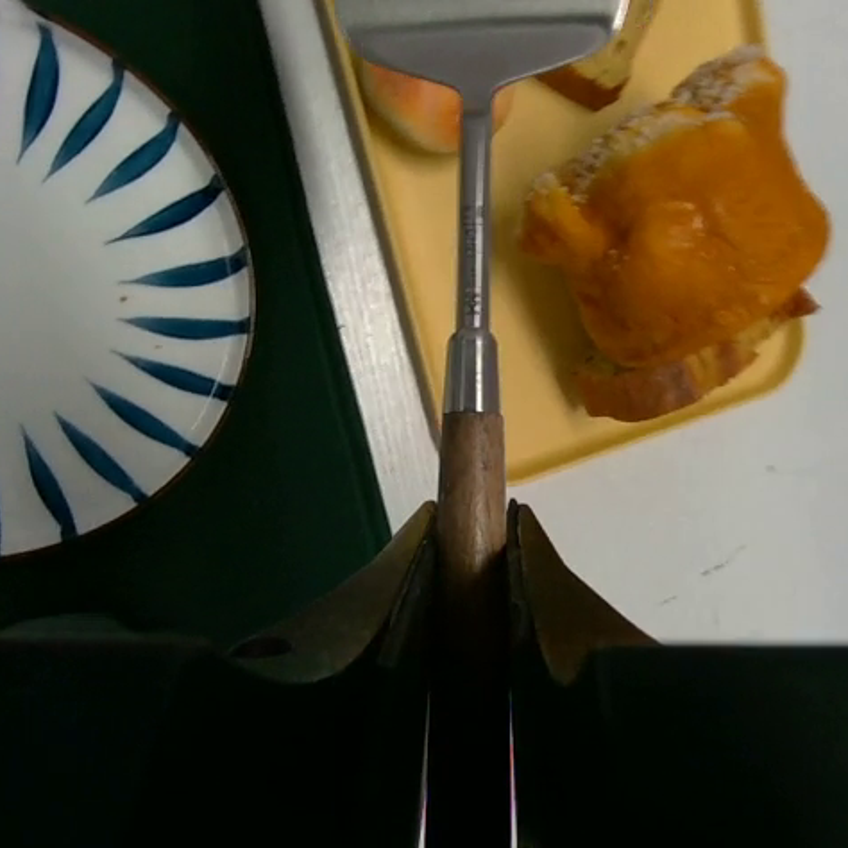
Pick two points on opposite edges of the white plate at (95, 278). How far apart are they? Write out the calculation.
Real size ≈ 18.0 cm
Edge pixels: (93, 47), (93, 528)
Size in pixels = 528 - 47 = 481 px
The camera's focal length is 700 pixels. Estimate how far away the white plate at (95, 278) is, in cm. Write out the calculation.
Depth = focal length × real size / size in pixels = 700 × 18.0 / 481 = 26.2 cm
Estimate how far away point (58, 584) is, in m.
0.28
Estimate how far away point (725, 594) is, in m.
0.42
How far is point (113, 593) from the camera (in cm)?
28.7
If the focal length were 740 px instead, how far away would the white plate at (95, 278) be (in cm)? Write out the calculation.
Depth = focal length × real size / size in pixels = 740 × 18.0 / 481 = 27.7 cm
